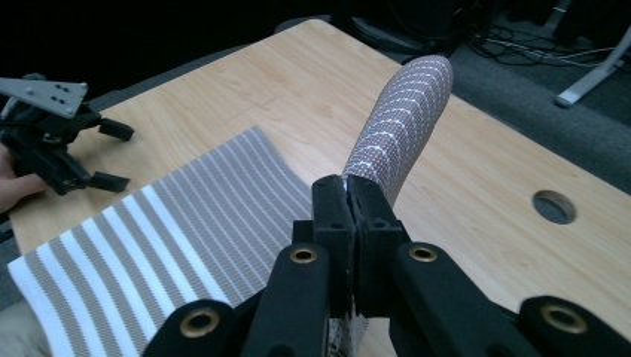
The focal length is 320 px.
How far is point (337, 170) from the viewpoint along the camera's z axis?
1.420 feet

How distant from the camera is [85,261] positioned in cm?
34.1

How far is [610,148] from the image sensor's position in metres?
1.32

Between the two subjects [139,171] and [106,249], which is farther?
[139,171]

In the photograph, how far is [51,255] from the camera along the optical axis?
335 mm

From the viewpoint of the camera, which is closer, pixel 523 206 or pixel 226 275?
pixel 226 275

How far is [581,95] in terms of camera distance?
1.47m

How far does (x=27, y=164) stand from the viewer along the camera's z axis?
0.35 metres

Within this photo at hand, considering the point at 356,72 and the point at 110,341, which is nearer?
the point at 110,341

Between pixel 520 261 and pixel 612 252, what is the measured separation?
0.11 meters

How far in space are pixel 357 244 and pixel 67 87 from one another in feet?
1.34

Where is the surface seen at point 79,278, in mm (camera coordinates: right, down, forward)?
(-244, 104, 334)

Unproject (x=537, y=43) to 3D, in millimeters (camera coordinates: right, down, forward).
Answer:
(1250, -758, 1788)

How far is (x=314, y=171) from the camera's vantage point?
0.43 metres

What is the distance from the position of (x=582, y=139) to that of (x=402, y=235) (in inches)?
66.94

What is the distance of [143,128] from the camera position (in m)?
0.49

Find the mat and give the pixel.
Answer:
(399,127)

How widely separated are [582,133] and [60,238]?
5.834 feet
